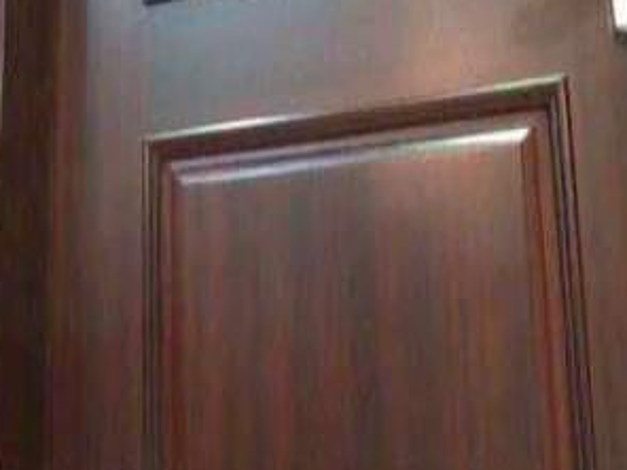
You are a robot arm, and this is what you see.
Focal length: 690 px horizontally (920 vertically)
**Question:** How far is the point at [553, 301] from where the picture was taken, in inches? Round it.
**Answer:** 26 inches

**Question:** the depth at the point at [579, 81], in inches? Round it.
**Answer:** 27 inches

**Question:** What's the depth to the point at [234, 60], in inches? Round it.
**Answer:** 30 inches

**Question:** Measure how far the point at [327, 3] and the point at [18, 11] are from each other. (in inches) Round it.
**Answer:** 13 inches

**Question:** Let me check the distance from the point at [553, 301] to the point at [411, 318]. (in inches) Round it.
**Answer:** 5 inches

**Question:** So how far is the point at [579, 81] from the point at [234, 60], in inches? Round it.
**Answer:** 14 inches

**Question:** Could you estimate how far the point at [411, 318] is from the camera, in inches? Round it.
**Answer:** 27 inches

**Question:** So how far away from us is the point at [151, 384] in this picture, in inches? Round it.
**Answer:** 28 inches

